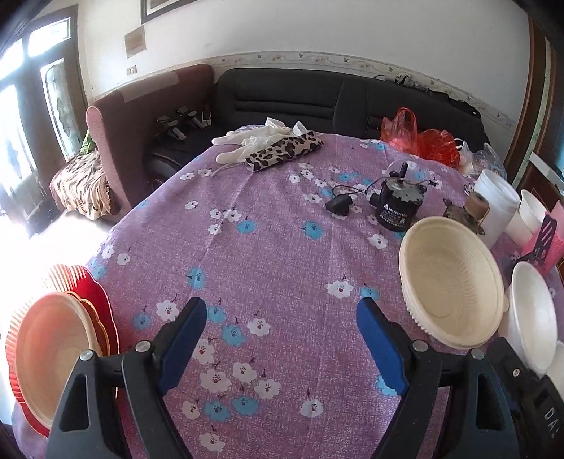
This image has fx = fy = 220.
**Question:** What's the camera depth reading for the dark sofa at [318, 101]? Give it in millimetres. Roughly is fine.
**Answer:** approx. 1135 millimetres

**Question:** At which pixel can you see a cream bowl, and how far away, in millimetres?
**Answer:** [452, 285], 202 millimetres

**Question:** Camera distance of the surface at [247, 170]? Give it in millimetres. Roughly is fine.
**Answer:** approx. 381 millimetres

